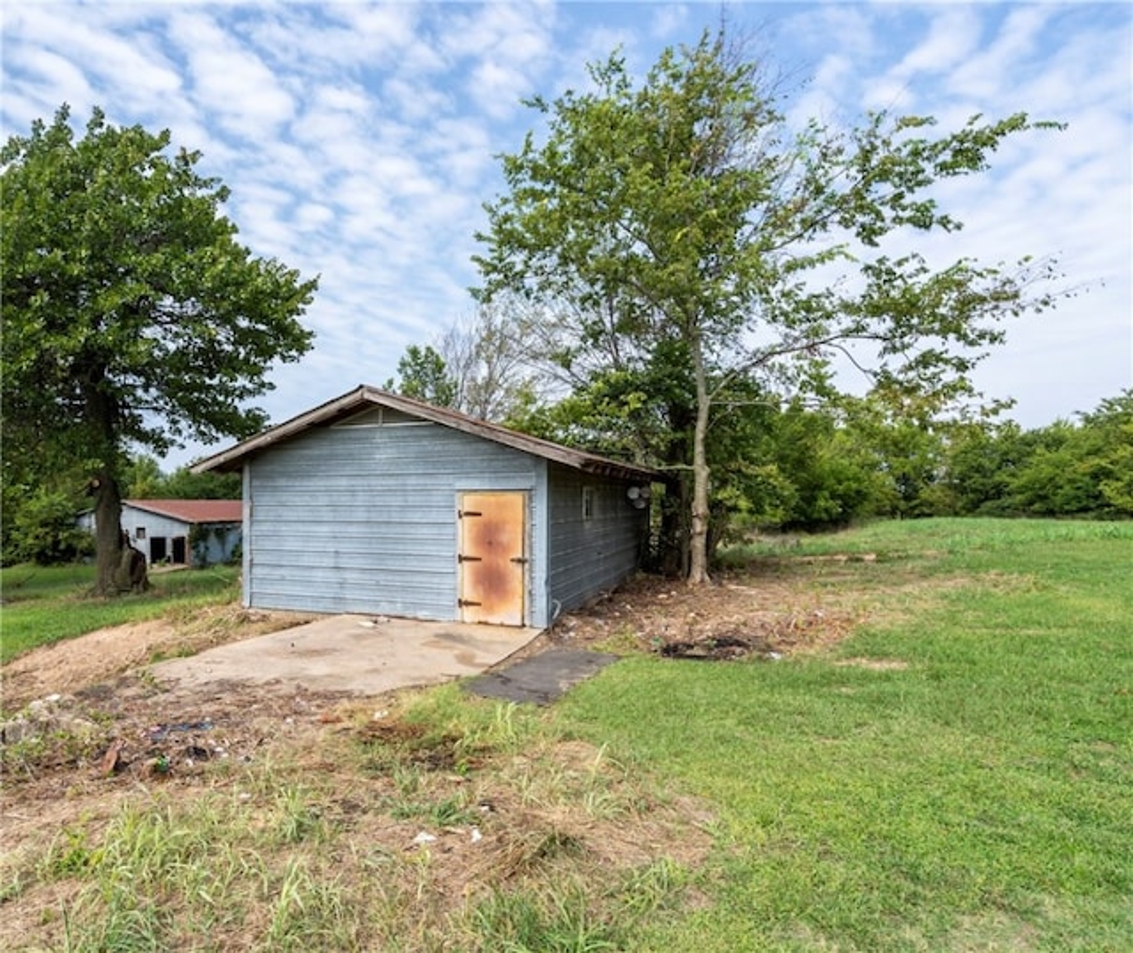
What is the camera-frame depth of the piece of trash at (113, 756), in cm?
390.6
